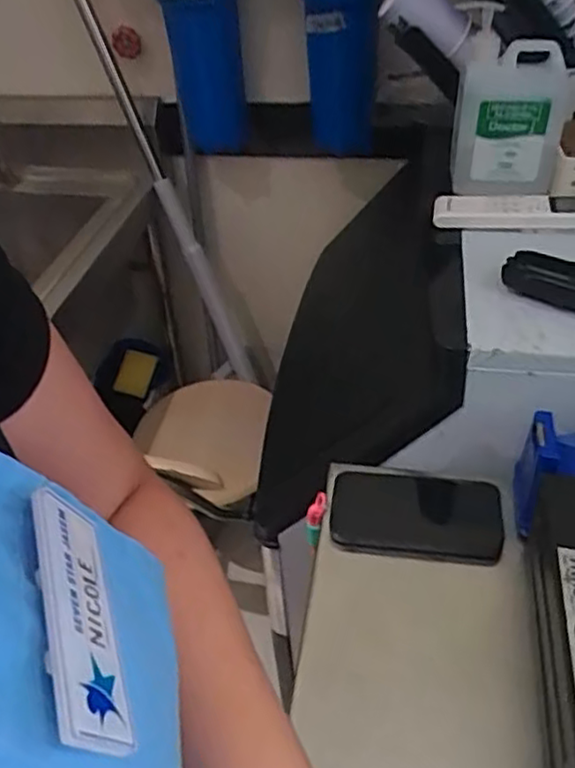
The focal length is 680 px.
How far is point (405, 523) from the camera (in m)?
0.607
